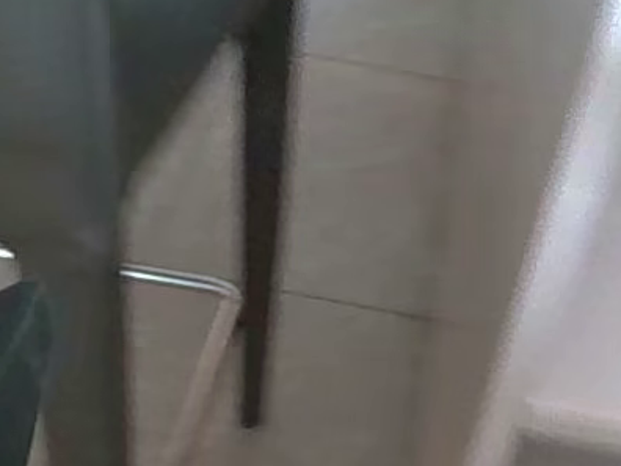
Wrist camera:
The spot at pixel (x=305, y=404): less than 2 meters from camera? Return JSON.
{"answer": true}
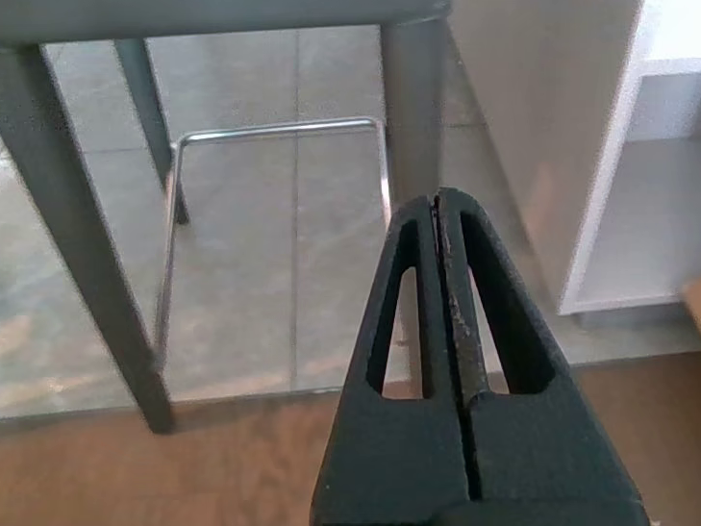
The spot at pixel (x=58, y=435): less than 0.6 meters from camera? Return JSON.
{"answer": false}
